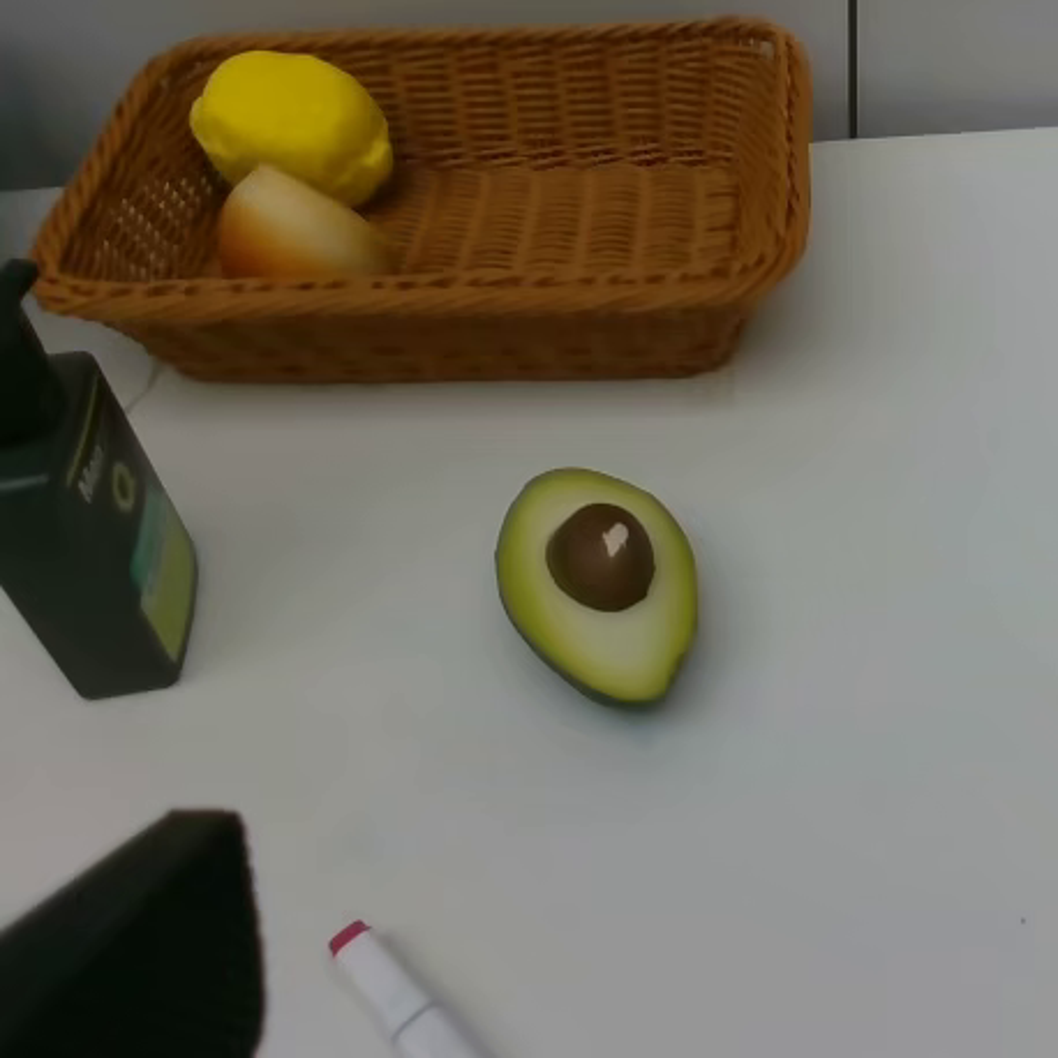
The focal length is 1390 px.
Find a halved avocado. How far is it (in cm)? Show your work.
Location: (597, 574)
Endpoints: (499, 534), (693, 631)
Span in the image = √((693 - 499)² + (631 - 534)²) = 217 px
Real span ≈ 7.2 cm
Depth = focal length · real span / span in the image = 1390 · 7.2 / 217 = 46.1 cm
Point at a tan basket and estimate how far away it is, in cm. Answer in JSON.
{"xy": [592, 209], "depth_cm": 65.3}
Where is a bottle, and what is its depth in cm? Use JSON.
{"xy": [95, 544], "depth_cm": 42.1}
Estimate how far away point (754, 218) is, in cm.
60.2
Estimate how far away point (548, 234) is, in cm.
64.2
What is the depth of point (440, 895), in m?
0.42
